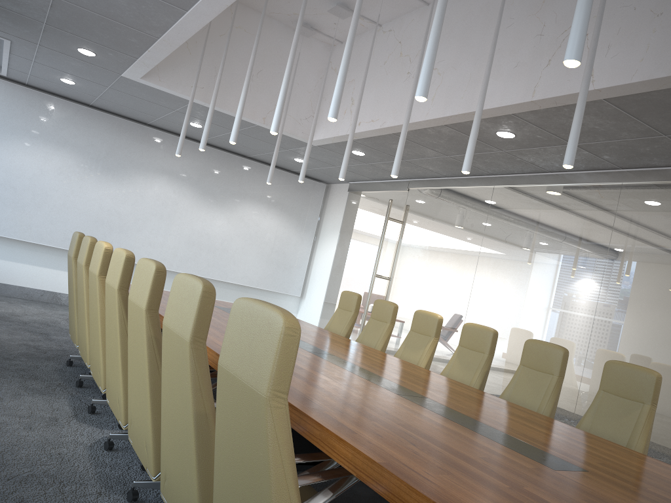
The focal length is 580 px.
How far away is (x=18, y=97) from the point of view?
9.47m

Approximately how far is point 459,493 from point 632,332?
5025 mm

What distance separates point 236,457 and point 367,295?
28.3ft

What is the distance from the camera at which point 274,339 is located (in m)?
1.74

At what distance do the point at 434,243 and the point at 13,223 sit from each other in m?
6.90

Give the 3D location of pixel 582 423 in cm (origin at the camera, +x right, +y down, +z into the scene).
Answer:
(191, 133, 448)

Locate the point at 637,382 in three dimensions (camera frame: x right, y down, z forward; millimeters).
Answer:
(2232, 965, 4289)

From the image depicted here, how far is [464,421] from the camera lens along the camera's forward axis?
335 centimetres

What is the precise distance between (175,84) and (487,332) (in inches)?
204

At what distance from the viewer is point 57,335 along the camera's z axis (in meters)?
7.59

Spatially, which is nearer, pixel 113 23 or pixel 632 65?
pixel 632 65

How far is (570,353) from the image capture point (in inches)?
268

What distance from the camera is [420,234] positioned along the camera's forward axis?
9.64 metres

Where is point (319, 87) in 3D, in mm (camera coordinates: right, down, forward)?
(-246, -2511, 8891)

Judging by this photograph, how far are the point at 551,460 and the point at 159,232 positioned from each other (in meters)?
9.14

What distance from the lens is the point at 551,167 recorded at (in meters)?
7.36

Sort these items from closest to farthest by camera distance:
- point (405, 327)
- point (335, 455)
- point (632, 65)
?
1. point (335, 455)
2. point (632, 65)
3. point (405, 327)

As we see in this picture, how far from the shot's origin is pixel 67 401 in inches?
195

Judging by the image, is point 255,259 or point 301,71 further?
point 255,259

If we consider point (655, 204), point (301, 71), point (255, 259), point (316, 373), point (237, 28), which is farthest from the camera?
point (255, 259)

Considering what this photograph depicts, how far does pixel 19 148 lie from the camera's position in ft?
31.3

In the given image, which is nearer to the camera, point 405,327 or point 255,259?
point 405,327

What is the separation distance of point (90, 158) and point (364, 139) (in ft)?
16.6
